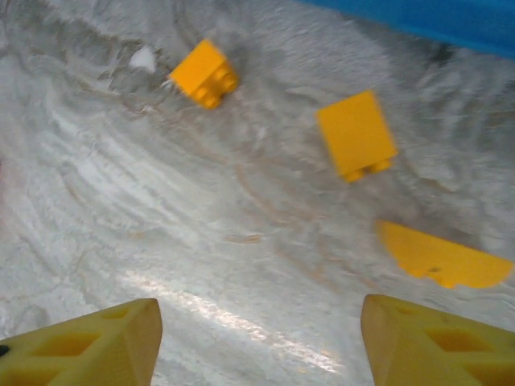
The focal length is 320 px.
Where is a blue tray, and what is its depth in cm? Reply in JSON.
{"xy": [478, 24], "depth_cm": 15.4}
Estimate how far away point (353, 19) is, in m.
0.200
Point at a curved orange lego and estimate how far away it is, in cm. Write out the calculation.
Position in the image: (442, 260)
Endpoints: (433, 279), (446, 241)
Apparent span = sqrt((446 - 433)^2 + (279 - 241)^2) = 40 px
Real span: about 2.1 cm
Depth = focal length * real span / apparent span = 320 * 2.1 / 40 = 16.8 cm
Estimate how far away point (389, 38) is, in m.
0.195
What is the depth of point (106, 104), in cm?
23.3
